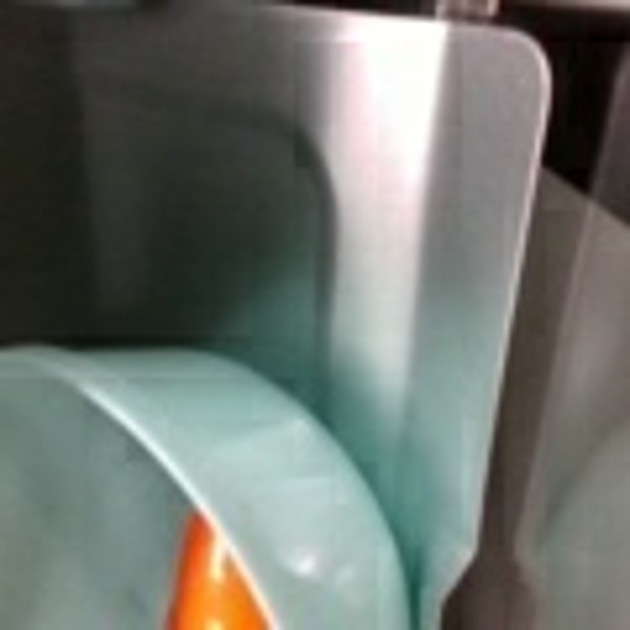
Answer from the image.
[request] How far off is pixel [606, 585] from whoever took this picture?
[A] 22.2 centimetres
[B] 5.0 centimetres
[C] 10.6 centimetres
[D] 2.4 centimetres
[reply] A
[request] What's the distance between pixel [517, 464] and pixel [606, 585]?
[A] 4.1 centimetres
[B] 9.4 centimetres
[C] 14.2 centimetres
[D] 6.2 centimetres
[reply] A
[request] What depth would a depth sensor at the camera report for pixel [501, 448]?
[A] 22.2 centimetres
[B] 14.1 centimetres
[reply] A
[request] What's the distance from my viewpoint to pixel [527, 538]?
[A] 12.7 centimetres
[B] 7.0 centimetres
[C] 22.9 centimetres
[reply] C
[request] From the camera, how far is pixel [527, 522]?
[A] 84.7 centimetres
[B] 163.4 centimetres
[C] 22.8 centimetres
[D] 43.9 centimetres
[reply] C
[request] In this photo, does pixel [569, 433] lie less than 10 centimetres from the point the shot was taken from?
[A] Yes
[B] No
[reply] B
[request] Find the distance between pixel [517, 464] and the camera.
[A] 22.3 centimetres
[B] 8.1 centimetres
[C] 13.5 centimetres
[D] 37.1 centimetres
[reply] A
